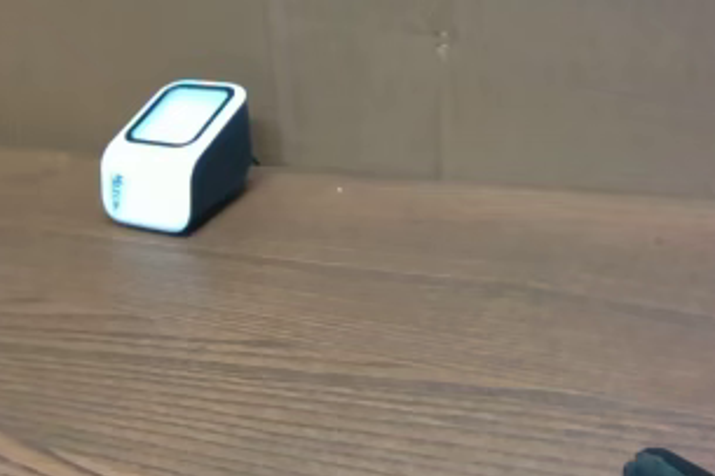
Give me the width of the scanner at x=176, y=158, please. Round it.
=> approx. 5 in
